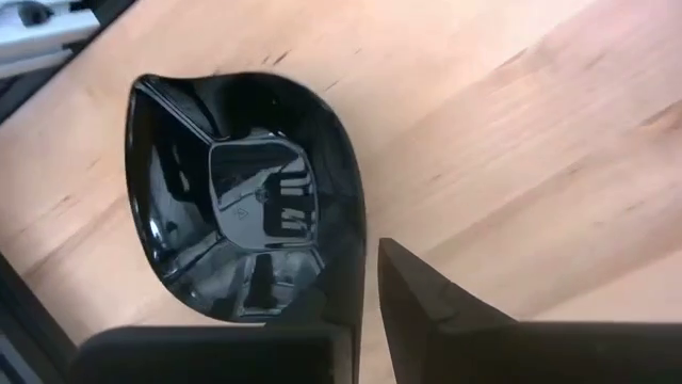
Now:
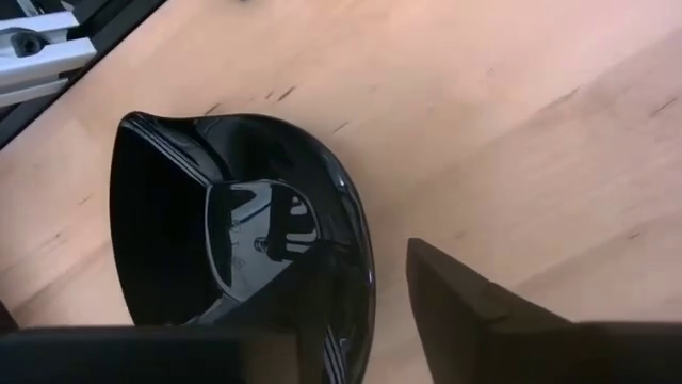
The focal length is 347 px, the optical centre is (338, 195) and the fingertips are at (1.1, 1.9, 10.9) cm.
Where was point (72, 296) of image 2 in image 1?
[84, 255]
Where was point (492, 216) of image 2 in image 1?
[462, 158]
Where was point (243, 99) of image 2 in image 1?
[241, 64]
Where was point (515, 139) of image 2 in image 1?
[478, 92]
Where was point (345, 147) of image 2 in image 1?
[337, 102]
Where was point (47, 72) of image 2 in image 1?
[51, 42]
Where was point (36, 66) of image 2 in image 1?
[40, 37]
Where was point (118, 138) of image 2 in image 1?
[132, 99]
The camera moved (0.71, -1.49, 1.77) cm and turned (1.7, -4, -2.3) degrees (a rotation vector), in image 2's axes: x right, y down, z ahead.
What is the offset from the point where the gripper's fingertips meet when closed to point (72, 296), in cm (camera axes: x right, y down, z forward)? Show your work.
In image 1: (84, 255)
Lens distortion: small
With the camera's turn undone = (84, 255) rotated by (-1.7, 4, 2.3) degrees = (116, 253)
Shift in x = 116 − 72 = 44 px
Pixels from centre = 116 − 338 = -222 px
Depth = (focal length × move right − pixels from centre × move ahead) / shift = (347 × 0.71 − (-222) × 1.77) / 44 = (246.37 − (-392.94)) / 44 = 639.31 / 44 = 14.5 cm
Right of the camera = (x − centre x) × depth / focal length = (72 − 338) × 14.5 / 347 = -11.1 cm
Down from the camera = (y − centre y) × depth / focal length = (296 − 195) × 14.5 / 347 = 4.2 cm
From the fingertips = (right, down, depth) − fingertips = (-11.1, 4.2, 14.5) − (1.1, 1.9, 10.9) = (-12.2, 2.3, 3.6) cm
Between the fingers? no
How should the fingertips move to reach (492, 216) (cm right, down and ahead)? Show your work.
In image 1: (462, 158)
Lens distortion: small
With the camera's turn undone = (462, 158) rotated by (-1.7, 4, 2.3) degrees = (491, 173)
Shift in y = 173 − 216 = -43 px
Pixels from centre = 173 − 195 = -22 px
Depth = (focal length × move down − pixels from centre × move ahead) / shift = (347 × (-1.49) − (-22) × 1.77) / (-43) = (-517.03 − (-38.94)) / (-43) = -478.09 / (-43) = 11.1 cm
Right of the camera = (x − centre x) × depth / focal length = (492 − 338) × 11.1 / 347 = 4.9 cm
Down from the camera = (y − centre y) × depth / focal length = (216 − 195) × 11.1 / 347 = 0.7 cm
From the fingertips = (right, down, depth) − fingertips = (4.9, 0.7, 11.1) − (1.1, 1.9, 10.9) = (3.8, -1.2, 0.2) cm
Between the fingers? maybe
